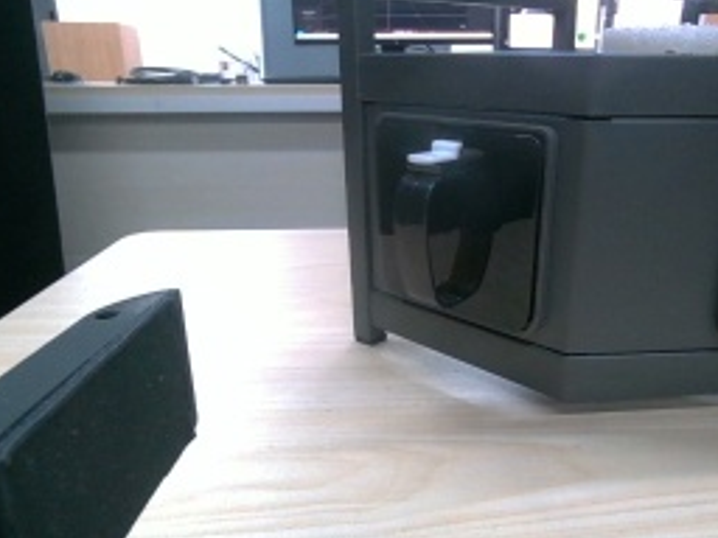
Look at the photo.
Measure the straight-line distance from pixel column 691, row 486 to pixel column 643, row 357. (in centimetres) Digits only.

6

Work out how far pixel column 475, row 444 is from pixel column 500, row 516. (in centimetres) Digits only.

5

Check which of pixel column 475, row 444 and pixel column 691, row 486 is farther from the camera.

pixel column 475, row 444

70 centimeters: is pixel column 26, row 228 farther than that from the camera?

yes

